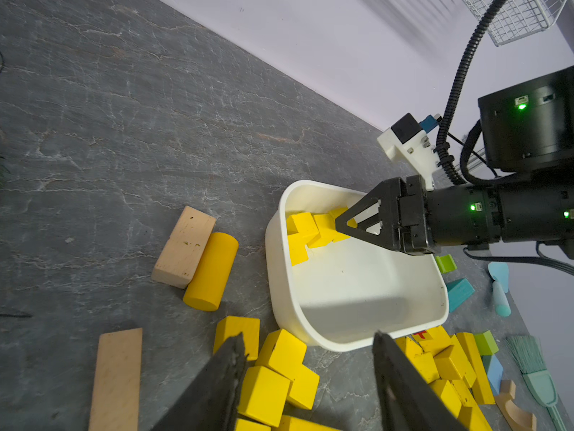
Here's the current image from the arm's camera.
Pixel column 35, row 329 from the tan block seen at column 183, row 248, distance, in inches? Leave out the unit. 3.8
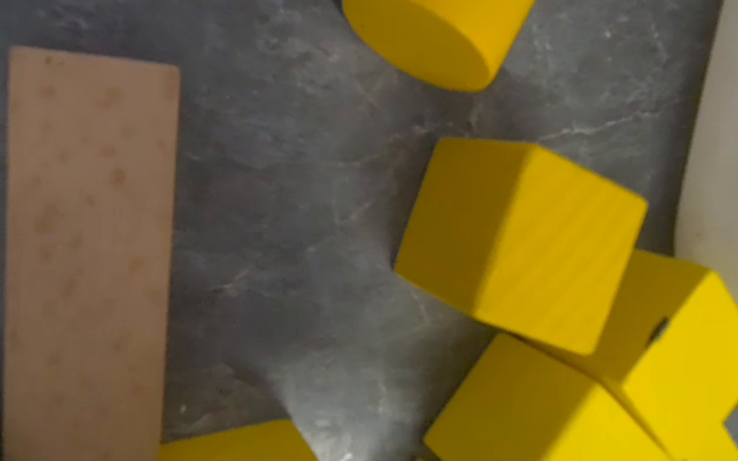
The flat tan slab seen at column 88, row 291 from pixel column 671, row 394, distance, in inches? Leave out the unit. 4.5
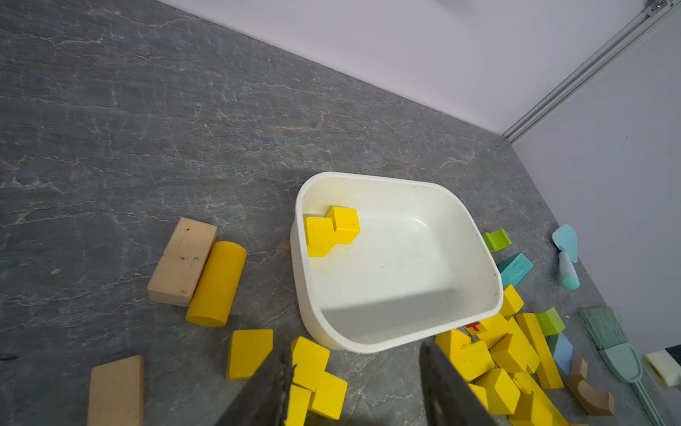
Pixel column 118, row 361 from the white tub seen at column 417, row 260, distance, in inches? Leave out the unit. 12.1
